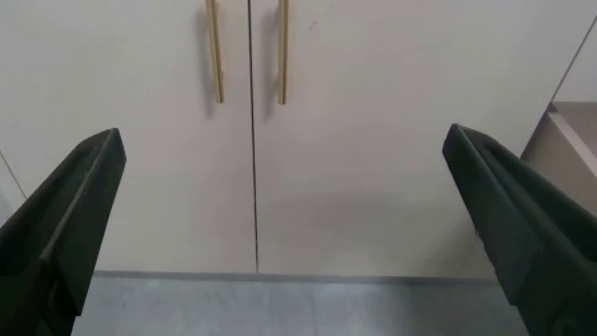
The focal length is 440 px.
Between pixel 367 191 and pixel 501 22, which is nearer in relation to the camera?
pixel 501 22

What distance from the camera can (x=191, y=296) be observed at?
92.3 cm

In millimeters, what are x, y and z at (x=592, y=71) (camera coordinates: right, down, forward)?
(366, -122, 581)

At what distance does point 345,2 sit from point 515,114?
0.297 metres

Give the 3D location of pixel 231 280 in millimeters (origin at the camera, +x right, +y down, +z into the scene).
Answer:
(-152, 249, 960)

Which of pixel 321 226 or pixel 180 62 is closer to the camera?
pixel 180 62

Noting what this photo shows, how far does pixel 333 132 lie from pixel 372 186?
13.2 centimetres

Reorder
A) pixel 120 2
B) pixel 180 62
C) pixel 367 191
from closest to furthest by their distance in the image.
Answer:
pixel 120 2 < pixel 180 62 < pixel 367 191

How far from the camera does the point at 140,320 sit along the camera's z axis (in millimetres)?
876

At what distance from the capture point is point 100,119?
576 millimetres

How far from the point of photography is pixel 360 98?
58.6cm

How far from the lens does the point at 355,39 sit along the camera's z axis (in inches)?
20.60

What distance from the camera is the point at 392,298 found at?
96.5 cm

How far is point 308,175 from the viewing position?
0.682 metres

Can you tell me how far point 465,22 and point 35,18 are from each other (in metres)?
0.497

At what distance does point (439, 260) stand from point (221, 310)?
0.448 m

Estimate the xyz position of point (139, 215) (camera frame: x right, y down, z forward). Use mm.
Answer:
(-274, 81, 723)

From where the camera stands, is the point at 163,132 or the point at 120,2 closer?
the point at 120,2

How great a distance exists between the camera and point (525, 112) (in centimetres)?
62.2

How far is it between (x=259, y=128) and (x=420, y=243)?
39.5 centimetres

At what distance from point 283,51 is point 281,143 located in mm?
164

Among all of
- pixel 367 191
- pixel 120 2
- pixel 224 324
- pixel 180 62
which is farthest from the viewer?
pixel 224 324

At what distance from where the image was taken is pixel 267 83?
55.9cm
